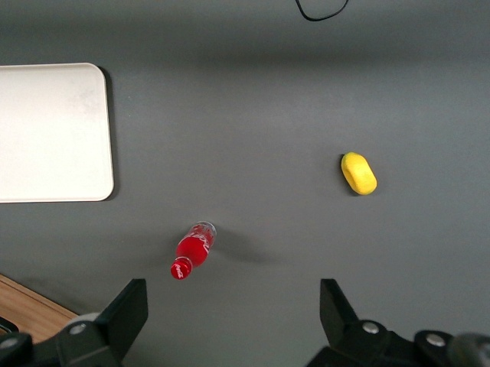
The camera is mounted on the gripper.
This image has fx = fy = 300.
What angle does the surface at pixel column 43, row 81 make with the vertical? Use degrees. 89
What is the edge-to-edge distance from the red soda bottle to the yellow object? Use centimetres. 26.8
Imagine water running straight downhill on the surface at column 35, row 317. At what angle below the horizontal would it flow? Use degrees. 90
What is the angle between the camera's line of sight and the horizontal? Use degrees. 83
